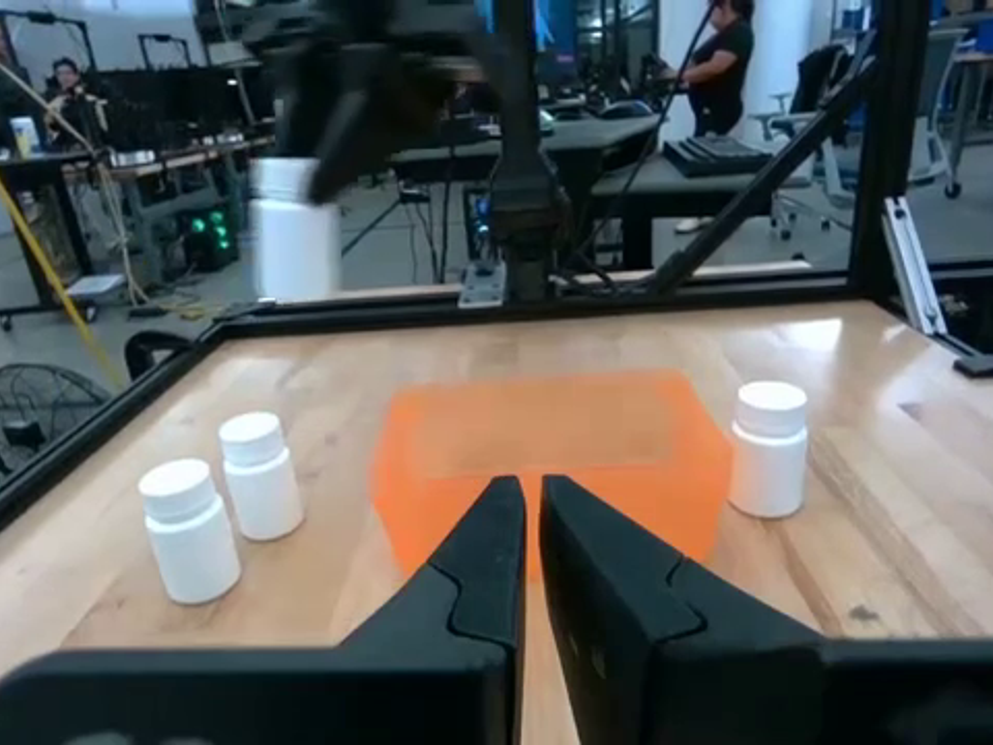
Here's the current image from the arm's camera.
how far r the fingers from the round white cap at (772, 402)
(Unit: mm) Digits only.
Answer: 304
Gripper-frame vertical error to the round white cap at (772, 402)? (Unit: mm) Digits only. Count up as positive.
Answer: -82
